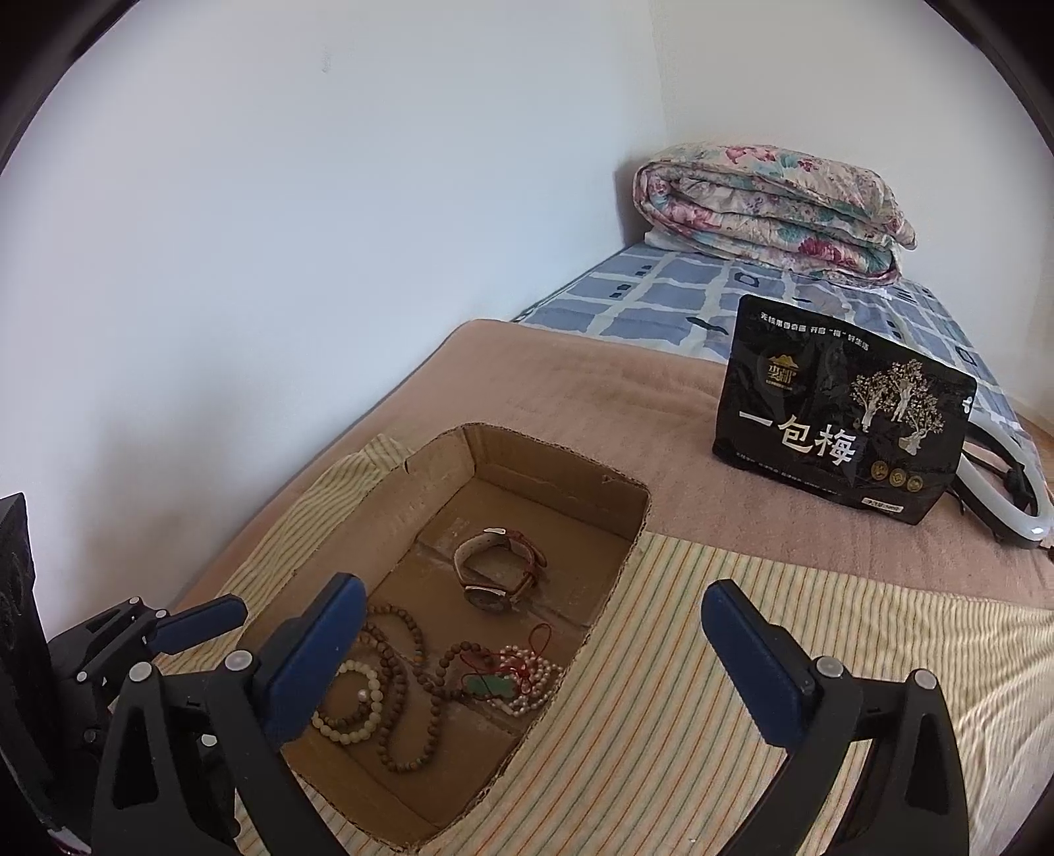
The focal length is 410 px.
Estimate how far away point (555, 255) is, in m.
0.729
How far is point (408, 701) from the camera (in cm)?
21.5
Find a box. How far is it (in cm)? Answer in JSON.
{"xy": [477, 477], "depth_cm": 35.0}
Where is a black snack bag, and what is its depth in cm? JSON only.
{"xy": [829, 408], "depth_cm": 26.0}
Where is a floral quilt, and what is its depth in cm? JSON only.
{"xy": [796, 212], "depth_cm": 66.9}
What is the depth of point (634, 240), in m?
1.025
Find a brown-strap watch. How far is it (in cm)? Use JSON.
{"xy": [492, 598], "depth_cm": 24.7}
